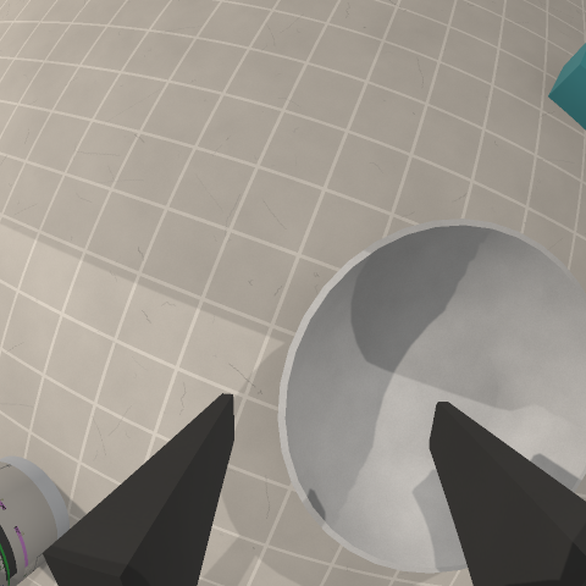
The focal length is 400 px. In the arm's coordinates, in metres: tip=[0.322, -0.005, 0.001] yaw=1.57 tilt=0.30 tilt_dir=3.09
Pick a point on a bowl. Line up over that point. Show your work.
Bowl: at (420, 350)
Spot straight below the gripper: (322, 392)
Error right in the image ≈ 0.050 m
Error up in the image ≈ 0.020 m
Image right, in the arm's axes = (cos(yaw), sin(yaw)) = (cos(1.57), sin(1.57)) = (0.001, 1.000)
Image up, in the arm's axes = (-sin(yaw), cos(yaw)) = (-1.000, 0.001)
Move = error right × image right + error up × image up = 0.050 × (0.001, 1.000) + 0.020 × (-1.000, 0.001) = (-0.020, 0.050) m
Goal = tip + move = (0.322, -0.005) + (-0.020, 0.050) = (0.302, 0.045) m
Distance to move = √((-0.020)² + 0.050²) = 0.054 m
Lined up already (within 0.02 m)? 0.054 ≥ 0.02, so no
